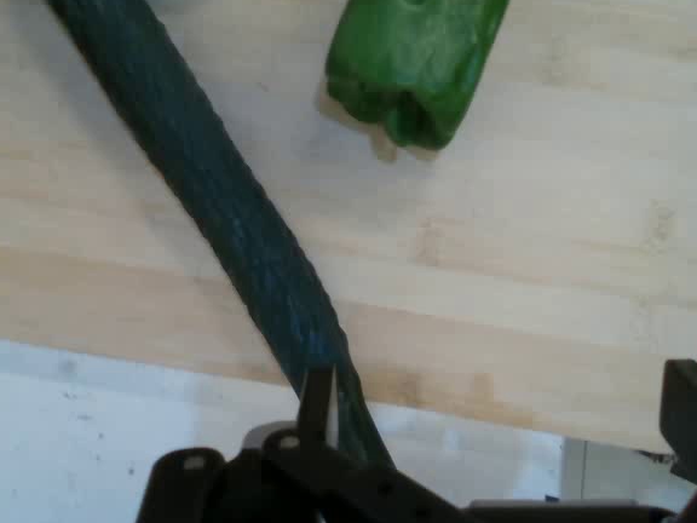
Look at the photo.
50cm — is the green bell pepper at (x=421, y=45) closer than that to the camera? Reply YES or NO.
YES.

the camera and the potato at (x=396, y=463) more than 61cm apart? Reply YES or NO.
Not visible.

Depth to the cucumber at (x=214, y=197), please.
34.0cm.

